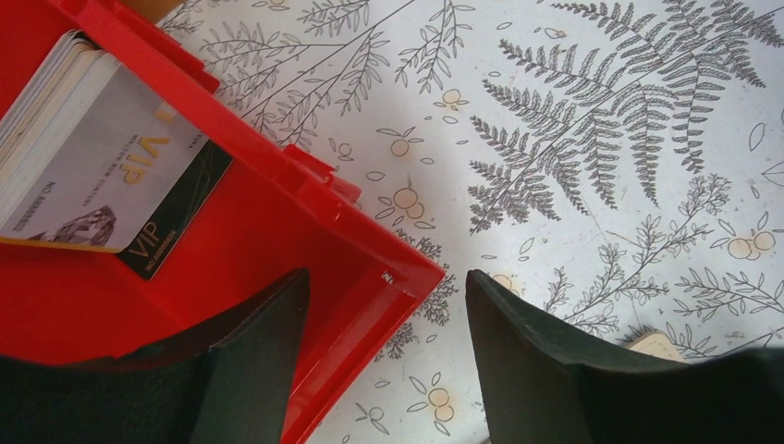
(1) Is the pale VIP card less than 6 centimeters from the gripper's fingertips?
Solution: no
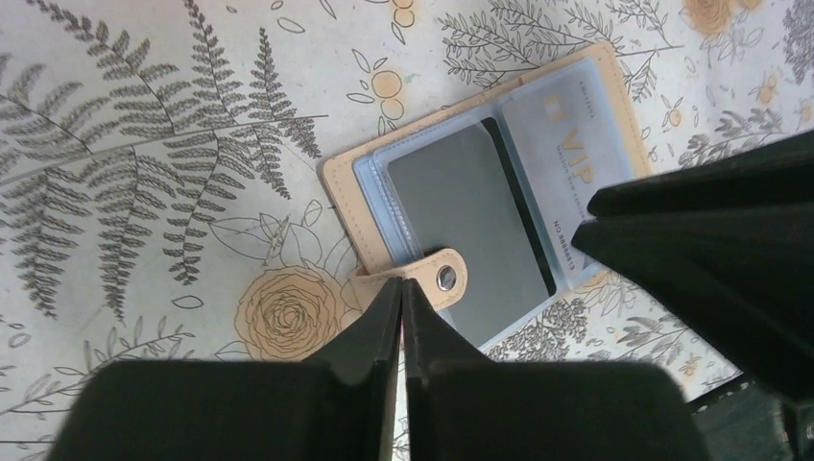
(2) Is the card holder at 470,186 less than 3.5 centimeters from the gripper's fingertips?
Solution: no
